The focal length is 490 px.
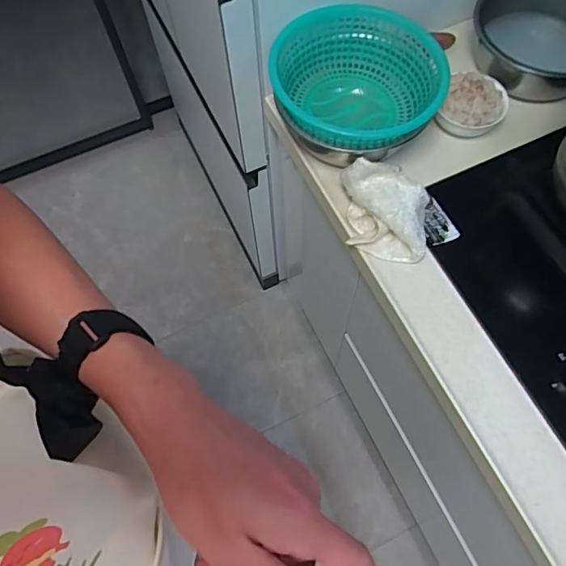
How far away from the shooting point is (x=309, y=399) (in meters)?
1.483

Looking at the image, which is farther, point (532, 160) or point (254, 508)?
point (532, 160)

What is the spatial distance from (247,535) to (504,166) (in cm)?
69.6

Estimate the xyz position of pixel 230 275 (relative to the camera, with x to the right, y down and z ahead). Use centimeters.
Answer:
(-17.3, -2.6, 161.6)

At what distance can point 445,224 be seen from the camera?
2.420 feet

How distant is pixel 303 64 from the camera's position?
31.23 inches

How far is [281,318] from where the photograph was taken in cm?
158.3

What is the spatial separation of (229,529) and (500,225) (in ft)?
2.447

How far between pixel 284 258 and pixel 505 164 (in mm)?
873

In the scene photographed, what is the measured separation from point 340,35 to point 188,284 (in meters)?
1.029

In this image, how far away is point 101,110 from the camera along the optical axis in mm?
1905

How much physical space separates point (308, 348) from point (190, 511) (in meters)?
1.272

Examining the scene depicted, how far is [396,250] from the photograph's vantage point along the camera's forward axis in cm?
72.4

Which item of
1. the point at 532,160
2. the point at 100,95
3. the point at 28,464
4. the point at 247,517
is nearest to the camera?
the point at 28,464

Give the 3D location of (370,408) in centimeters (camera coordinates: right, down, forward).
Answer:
(25.8, 36.9, 142.6)

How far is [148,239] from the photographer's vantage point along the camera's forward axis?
5.676 feet

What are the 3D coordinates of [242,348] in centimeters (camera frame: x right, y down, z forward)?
(-13.1, 21.1, 155.5)

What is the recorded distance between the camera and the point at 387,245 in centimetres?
72.5

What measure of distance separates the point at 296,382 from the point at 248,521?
1266 mm

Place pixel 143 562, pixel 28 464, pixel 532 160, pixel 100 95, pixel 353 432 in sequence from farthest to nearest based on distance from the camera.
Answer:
pixel 100 95, pixel 353 432, pixel 532 160, pixel 143 562, pixel 28 464

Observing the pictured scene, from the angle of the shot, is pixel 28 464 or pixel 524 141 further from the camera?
pixel 524 141

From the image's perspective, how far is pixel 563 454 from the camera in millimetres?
612

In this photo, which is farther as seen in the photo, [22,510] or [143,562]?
[143,562]
